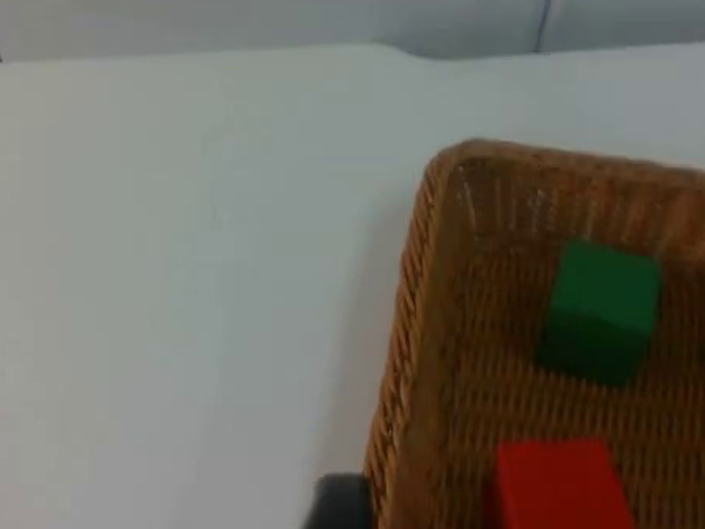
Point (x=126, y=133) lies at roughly 63 centimeters from the camera.
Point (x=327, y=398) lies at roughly 50 centimeters from the camera.
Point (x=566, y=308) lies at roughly 47 centimeters from the camera.
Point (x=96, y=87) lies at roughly 66 centimeters from the camera.
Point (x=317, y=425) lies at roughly 49 centimeters from the camera.
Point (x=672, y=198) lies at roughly 54 centimeters from the camera.
